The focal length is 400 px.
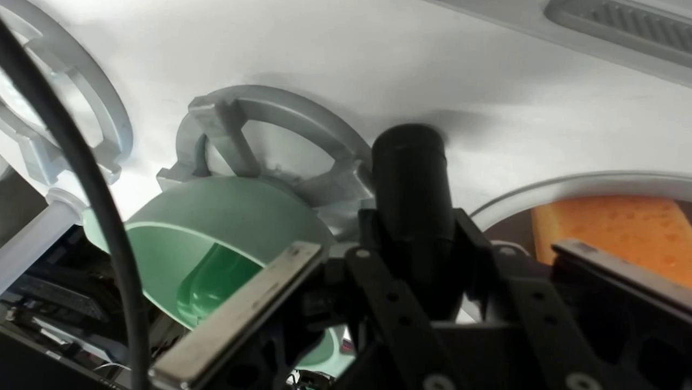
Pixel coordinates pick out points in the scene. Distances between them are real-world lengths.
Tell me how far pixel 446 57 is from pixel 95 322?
178.8cm

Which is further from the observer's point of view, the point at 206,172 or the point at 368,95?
the point at 206,172

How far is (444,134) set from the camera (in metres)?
0.18

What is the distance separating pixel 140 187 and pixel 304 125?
0.18 m

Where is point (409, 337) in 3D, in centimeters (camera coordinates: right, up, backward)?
(1.3, -2.9, -8.2)

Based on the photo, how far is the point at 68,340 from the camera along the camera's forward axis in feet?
5.89

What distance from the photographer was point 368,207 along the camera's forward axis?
0.21 m

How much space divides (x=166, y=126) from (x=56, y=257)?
204.4 cm

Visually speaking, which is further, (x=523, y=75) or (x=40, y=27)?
(x=40, y=27)

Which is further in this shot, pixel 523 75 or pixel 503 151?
pixel 503 151

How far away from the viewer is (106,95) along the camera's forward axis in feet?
0.76

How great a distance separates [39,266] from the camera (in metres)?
1.46

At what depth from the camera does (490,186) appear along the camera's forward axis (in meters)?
0.19

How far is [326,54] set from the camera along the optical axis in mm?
171

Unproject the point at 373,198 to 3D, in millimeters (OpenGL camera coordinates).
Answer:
(14, -2, -202)

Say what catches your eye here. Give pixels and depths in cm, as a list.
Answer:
- black bottle (412, 178): 14.5 cm

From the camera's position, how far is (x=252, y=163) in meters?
0.21
